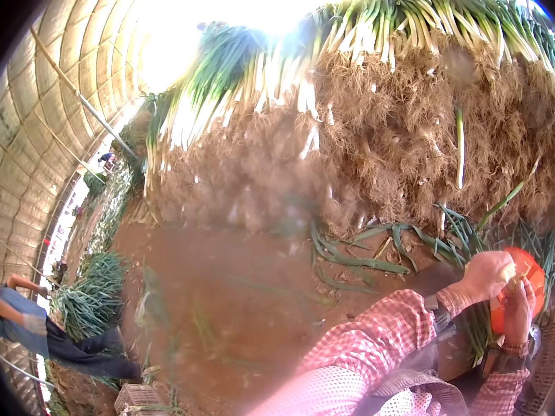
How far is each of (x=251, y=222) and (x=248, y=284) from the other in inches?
12.87

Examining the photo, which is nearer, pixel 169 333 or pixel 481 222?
pixel 481 222

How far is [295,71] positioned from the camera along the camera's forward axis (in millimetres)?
689

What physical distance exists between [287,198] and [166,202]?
38.93 inches

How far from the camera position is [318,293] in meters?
0.804

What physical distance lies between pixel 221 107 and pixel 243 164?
12.34 inches

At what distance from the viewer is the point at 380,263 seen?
77.0 cm

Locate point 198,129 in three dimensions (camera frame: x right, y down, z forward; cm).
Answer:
(-40.8, -40.3, 99.4)

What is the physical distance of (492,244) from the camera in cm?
51.6

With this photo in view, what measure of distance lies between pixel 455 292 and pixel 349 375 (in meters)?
0.223

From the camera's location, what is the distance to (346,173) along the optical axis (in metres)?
0.795

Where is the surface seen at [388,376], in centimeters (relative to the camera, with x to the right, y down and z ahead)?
(15.0, 23.2, 19.5)

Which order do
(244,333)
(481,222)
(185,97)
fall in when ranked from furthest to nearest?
(185,97), (244,333), (481,222)

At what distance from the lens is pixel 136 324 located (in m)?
1.275

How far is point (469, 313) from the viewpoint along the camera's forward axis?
0.442 m

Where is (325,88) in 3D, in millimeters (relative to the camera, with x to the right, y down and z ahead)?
(149, -395, 611)

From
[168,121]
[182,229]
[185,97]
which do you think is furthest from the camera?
[182,229]

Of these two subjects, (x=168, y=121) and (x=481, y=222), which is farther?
(x=168, y=121)

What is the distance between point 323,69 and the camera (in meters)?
0.591

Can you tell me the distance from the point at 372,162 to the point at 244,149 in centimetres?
50.7

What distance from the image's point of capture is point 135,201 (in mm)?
2791

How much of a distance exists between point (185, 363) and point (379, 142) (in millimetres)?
1473

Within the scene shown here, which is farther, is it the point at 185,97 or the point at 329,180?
the point at 185,97
